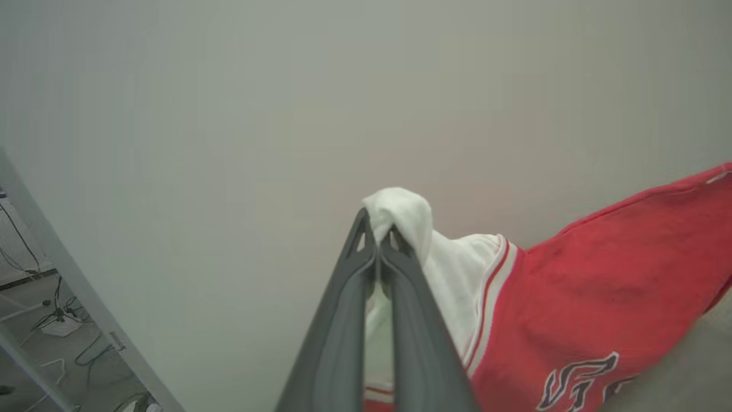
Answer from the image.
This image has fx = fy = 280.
Prompt: Taking depth into account, what's the distance between point (x=335, y=67) and point (x=180, y=159)? Give it in cm.
Response: 18.1

Prompt: What depth would a depth sensor at the camera report for point (x=86, y=262)? Give it in cm.
Response: 25.5

Prompt: How far do you reckon point (x=84, y=191) is from point (x=176, y=279)? Give it in cm.
Response: 12.4

Prompt: Depth estimate for point (x=84, y=191), please. Give it in cm.
Response: 26.0

Prompt: Find the distance between point (x=180, y=159) and the camera. Give it in cm.
Response: 27.5

Prompt: Compute the norm of the vector from point (x=225, y=33) to point (x=86, y=262). Give it in cm.
Response: 25.6

